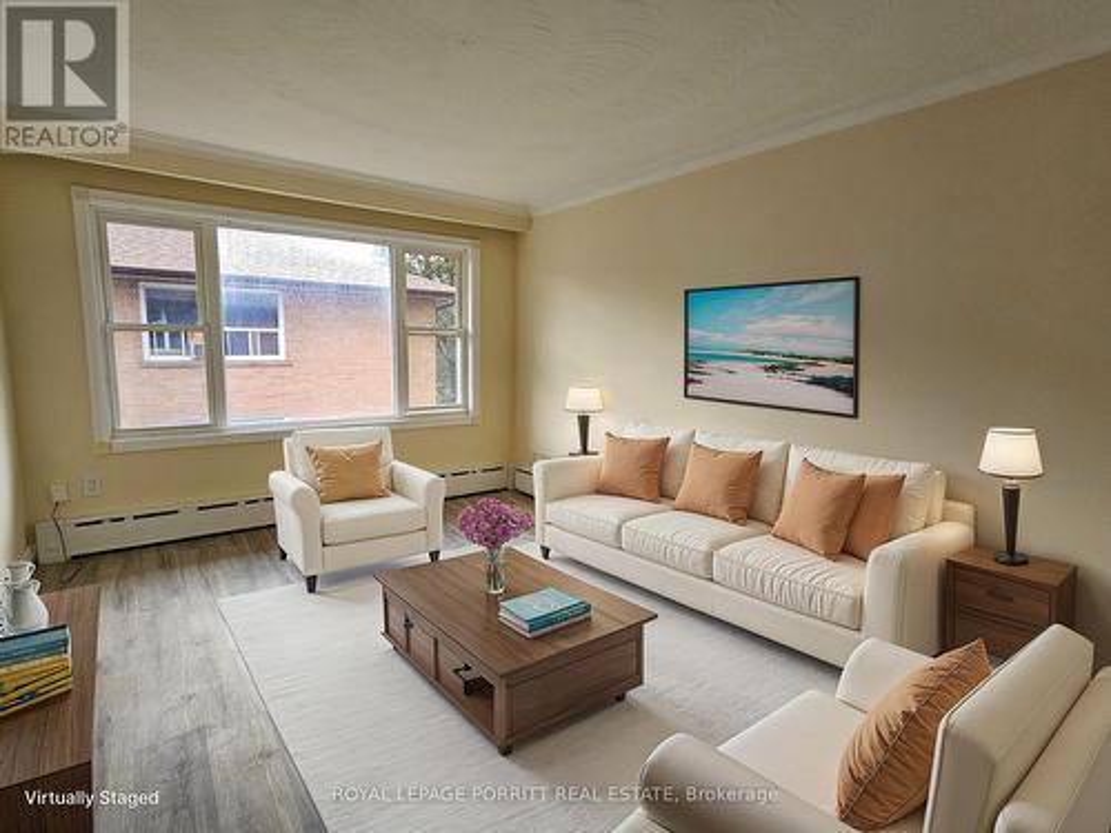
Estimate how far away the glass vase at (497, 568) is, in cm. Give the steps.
Opposite edges: (496, 547), (496, 596)
Physical span ≈ 21.8 cm
Span in pixels = 596 - 547 = 49 px
Focal length ≈ 610 px
Depth = focal length × physical span / span in pixels = 610 × 21.8 / 49 = 271.4 cm
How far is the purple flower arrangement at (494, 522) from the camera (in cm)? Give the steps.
Opposite edges: (457, 522), (532, 522)
Physical span ≈ 32.2 cm
Span in pixels = 532 - 457 = 75 px
Depth = focal length × physical span / span in pixels = 610 × 32.2 / 75 = 261.9 cm
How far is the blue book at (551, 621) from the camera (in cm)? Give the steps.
Opposite edges: (499, 617), (589, 618)
Physical span ≈ 35.2 cm
Span in pixels = √((589 - 499)² + (618 - 617)²) = 90 px
Depth = focal length × physical span / span in pixels = 610 × 35.2 / 90 = 238.6 cm
